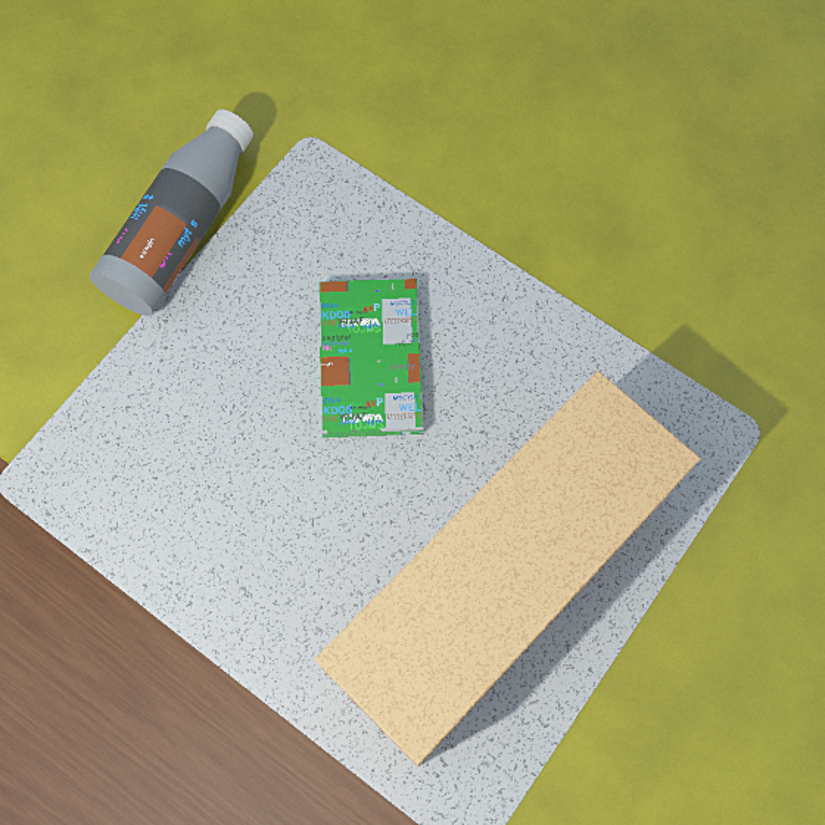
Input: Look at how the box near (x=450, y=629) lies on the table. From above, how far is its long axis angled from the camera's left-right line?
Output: About 46 degrees.
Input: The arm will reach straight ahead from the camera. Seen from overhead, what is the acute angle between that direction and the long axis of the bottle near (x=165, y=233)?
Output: About 28 degrees.
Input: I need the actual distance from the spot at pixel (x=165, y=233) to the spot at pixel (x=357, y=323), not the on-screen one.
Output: About 13.7cm.
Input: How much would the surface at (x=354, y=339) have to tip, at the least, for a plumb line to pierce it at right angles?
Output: About 0 degrees.
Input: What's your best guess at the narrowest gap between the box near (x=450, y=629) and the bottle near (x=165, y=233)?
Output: About 24.5cm.
